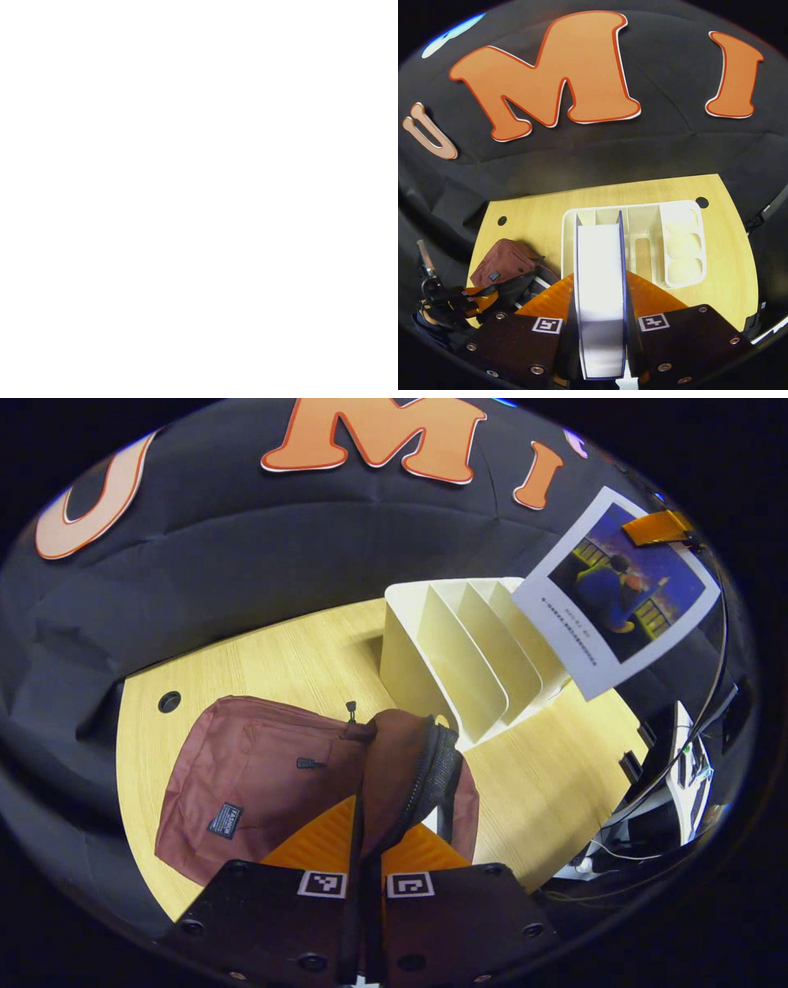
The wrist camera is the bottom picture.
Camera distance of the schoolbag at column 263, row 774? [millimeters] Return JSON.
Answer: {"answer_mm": 287}
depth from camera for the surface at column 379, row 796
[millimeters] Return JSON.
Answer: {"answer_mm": 122}
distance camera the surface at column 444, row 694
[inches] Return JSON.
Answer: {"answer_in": 11.7}
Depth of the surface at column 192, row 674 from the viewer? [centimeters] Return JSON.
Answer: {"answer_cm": 41.3}
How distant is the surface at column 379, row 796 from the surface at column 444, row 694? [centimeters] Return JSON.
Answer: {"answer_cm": 19.6}
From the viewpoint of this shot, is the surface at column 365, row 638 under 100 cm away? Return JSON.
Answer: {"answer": true}
